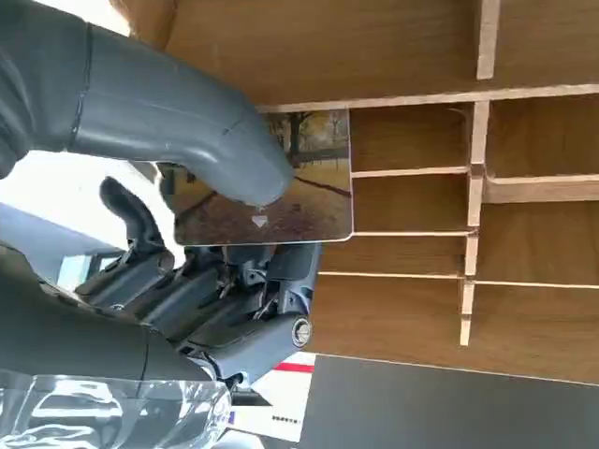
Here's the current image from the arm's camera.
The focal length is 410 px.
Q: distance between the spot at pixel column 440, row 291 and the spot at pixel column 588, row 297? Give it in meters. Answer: 0.067
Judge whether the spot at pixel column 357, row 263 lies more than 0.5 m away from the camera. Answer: Nope.
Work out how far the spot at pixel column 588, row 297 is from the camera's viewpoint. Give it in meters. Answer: 0.201
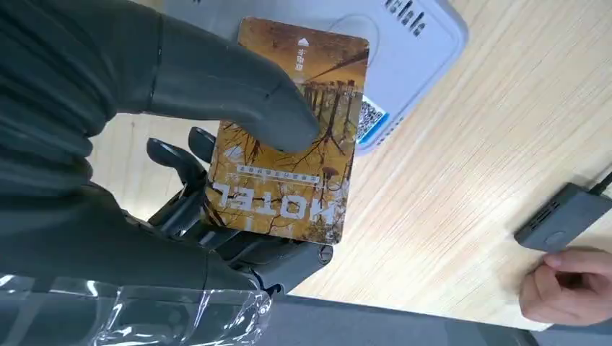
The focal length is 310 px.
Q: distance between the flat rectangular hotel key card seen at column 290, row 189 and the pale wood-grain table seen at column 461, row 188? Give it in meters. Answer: 0.173
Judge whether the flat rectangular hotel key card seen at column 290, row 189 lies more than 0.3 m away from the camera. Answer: Nope.
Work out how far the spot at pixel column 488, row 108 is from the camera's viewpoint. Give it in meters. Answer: 0.198
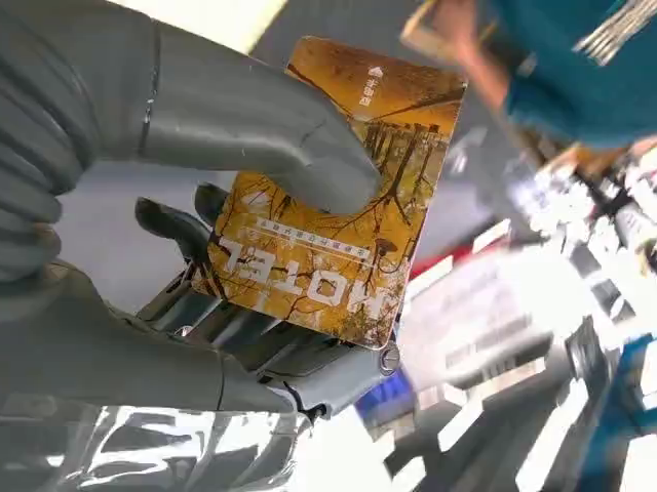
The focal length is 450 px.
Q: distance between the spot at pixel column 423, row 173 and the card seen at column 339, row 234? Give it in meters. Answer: 0.028
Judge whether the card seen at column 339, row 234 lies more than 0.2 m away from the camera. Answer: Nope.
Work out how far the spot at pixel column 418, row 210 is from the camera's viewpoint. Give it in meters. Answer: 0.116
